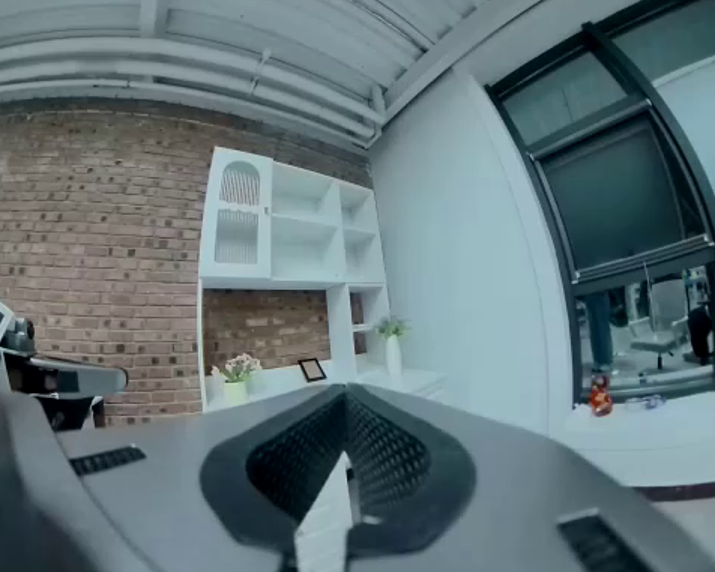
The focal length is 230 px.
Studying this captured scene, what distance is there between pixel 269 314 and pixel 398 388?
2.552 ft

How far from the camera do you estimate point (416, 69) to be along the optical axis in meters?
1.321

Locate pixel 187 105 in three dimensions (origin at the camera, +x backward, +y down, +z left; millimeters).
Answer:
(-1036, -1221, 1148)

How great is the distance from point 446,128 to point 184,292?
74.08 inches

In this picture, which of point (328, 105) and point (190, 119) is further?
point (328, 105)

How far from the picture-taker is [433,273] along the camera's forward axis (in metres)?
1.412

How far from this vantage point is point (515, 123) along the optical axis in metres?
1.231

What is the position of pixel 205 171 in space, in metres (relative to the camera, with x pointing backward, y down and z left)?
(-1.087, -0.675, 0.902)

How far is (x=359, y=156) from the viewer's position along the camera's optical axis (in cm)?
191.4

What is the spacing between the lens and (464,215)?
4.076ft

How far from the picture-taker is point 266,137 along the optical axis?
1379mm

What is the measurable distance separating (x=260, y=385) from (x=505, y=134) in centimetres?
188.4

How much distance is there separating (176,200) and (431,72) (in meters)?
1.924

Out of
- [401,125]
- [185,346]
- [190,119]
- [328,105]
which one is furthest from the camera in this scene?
[401,125]

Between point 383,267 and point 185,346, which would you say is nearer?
point 185,346

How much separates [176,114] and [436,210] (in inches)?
72.90

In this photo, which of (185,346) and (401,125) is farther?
(401,125)

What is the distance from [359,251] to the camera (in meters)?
1.522

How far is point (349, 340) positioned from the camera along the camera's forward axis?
116.6 centimetres

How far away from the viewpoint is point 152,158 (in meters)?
0.901

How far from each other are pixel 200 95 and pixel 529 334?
234.2 cm

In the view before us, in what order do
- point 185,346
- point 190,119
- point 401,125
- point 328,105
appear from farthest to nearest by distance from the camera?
point 401,125, point 328,105, point 190,119, point 185,346

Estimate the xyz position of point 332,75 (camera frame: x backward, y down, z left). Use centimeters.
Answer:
(-139.4, -167.9, 17.6)
